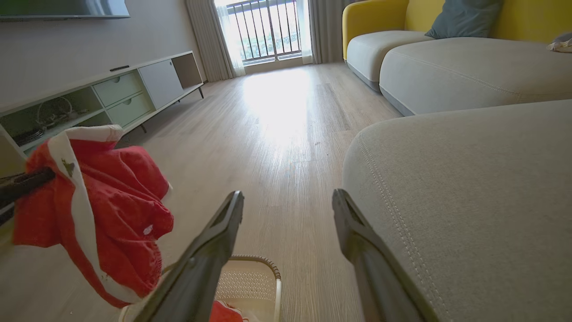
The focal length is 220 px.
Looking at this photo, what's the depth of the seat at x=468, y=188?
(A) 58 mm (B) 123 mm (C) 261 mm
C

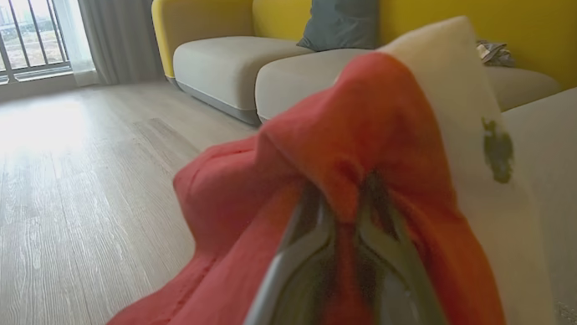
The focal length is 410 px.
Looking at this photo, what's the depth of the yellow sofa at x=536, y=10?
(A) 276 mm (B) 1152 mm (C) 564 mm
B

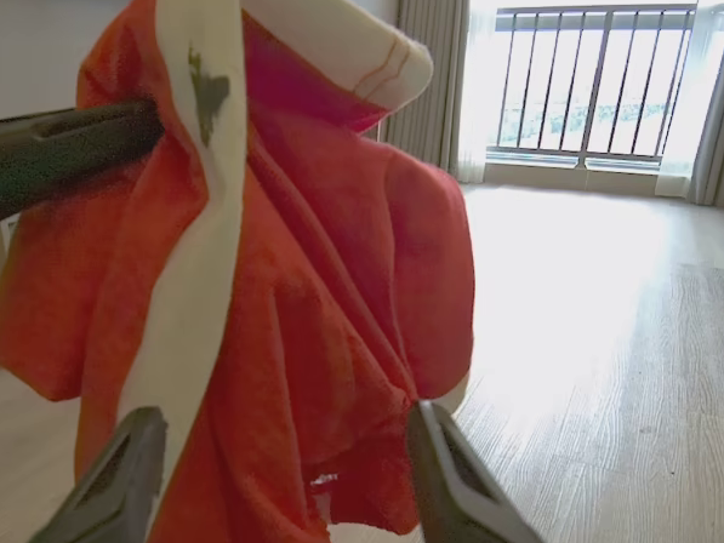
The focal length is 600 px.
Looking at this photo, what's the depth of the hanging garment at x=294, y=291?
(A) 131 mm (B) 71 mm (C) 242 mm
A

